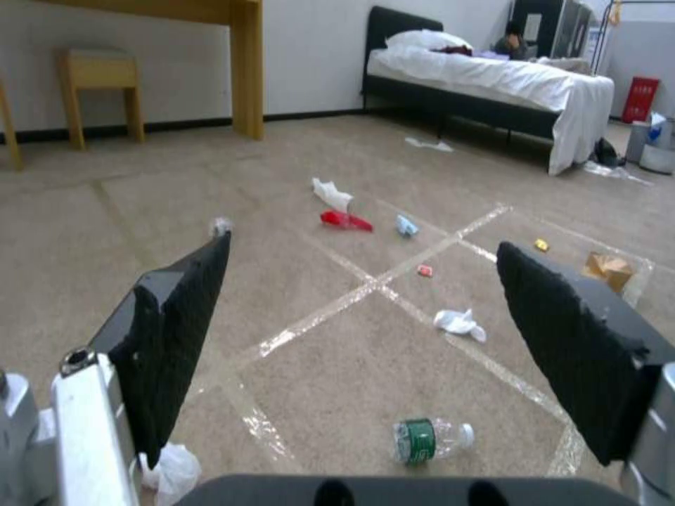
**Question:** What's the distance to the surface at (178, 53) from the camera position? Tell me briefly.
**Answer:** That's 2.37m.

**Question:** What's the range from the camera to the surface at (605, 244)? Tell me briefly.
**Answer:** Approximately 1.59m.

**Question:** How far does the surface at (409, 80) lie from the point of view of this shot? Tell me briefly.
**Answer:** 3.26m, roughly.

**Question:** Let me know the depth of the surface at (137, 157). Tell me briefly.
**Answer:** It's about 1.92m away.

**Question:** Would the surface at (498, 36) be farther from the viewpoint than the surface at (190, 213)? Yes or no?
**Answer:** Yes.

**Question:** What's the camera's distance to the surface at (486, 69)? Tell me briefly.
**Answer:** Maybe 2.78m.

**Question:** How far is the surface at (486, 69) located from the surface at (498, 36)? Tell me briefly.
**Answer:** About 3.36m, straight-line.

